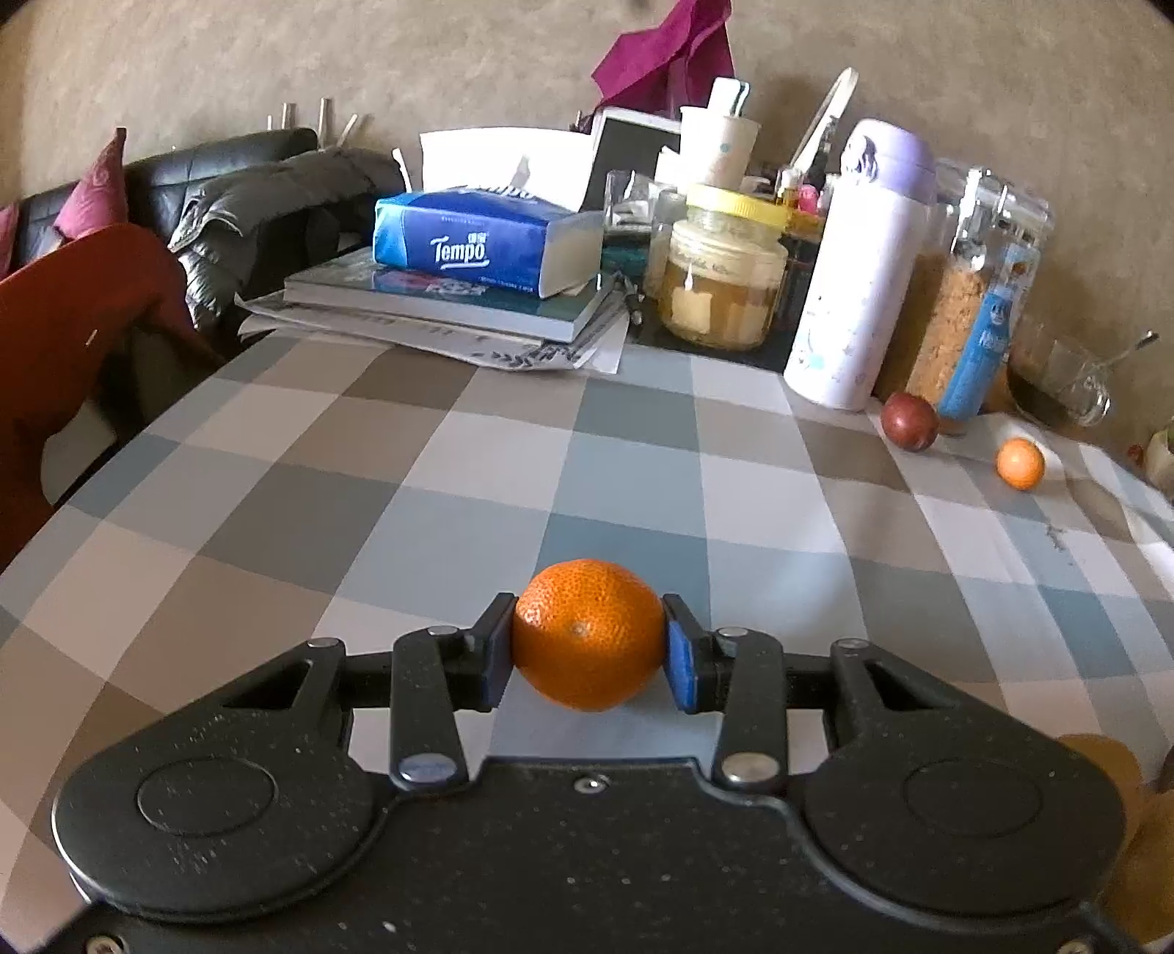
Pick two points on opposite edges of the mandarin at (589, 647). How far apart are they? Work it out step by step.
Actual size ≈ 3.9 cm
Edges: (589, 558), (589, 712)
Size in the image = 712 − 558 = 154 px
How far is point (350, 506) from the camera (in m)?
0.202
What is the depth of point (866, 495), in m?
0.259
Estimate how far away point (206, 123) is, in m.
1.185
